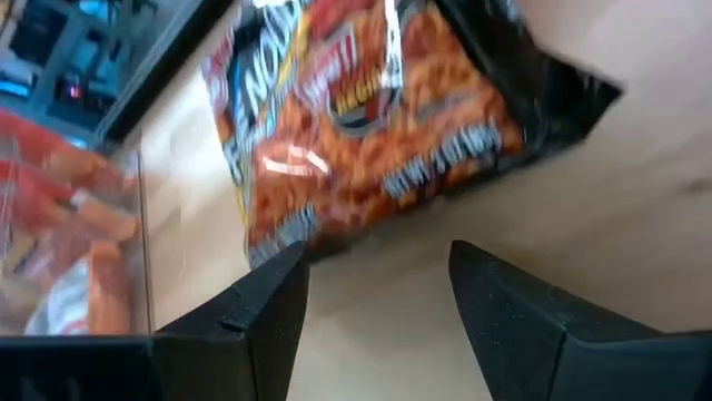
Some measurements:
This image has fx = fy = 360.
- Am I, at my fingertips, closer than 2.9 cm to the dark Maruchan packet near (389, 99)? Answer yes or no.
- No
